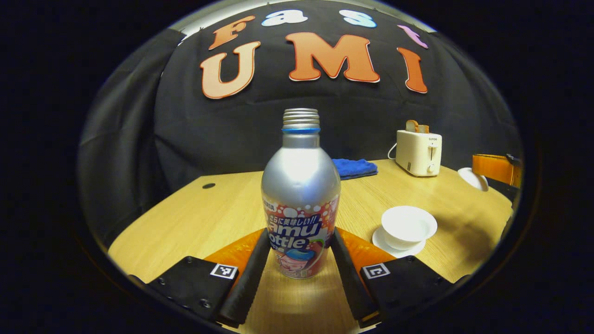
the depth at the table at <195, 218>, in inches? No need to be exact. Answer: Around 10 inches.
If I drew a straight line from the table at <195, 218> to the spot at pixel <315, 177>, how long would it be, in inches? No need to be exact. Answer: Around 13 inches.
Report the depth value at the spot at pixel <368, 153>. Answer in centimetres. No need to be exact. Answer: Around 56 centimetres.
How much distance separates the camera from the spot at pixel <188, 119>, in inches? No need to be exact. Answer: Around 19 inches.
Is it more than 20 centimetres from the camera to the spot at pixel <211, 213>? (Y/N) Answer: Y.
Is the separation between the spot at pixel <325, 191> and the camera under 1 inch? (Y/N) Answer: N.
